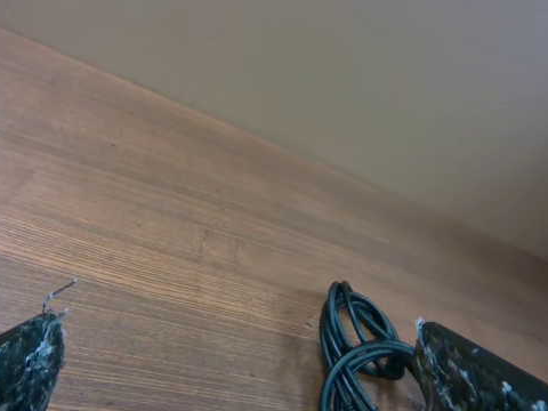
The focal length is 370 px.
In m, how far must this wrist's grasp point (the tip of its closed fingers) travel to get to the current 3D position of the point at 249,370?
0.201

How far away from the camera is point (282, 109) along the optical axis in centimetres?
61.5

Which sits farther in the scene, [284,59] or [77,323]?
[284,59]

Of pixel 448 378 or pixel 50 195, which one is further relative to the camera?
pixel 50 195

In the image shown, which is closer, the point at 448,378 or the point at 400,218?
the point at 448,378

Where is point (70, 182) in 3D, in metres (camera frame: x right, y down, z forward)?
(-0.187, -0.021, 0.325)

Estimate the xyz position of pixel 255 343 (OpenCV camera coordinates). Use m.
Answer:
(-0.016, 0.111, 0.296)

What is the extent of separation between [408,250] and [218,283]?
0.355 m

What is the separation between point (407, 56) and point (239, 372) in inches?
20.89

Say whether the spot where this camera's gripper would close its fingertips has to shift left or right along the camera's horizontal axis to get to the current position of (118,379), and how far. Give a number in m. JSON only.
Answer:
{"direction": "left", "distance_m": 0.088}

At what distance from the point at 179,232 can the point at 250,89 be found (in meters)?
0.322

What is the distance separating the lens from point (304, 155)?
2.185 ft

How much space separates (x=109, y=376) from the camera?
0.717ft

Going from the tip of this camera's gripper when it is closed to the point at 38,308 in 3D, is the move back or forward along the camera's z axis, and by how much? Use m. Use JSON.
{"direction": "forward", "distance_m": 0.131}

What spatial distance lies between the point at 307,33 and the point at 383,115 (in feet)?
0.632

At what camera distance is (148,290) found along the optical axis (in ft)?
0.923

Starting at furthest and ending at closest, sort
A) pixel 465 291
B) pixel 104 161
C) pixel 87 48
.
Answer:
pixel 465 291 > pixel 87 48 > pixel 104 161

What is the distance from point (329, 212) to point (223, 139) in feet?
0.625

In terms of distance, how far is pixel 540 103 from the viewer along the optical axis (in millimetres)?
668

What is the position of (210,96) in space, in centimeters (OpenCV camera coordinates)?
(-10.2, -17.4, 58.5)

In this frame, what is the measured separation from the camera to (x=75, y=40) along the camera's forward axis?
1.669 feet

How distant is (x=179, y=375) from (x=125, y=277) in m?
0.086

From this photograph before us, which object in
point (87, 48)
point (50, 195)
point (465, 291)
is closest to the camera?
point (50, 195)

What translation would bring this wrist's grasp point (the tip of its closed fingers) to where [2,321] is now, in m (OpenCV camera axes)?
(-0.155, 0.036, 0.115)

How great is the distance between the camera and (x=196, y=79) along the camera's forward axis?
567 millimetres

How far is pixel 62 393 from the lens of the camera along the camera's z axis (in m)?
0.198

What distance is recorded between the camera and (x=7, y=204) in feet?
0.893
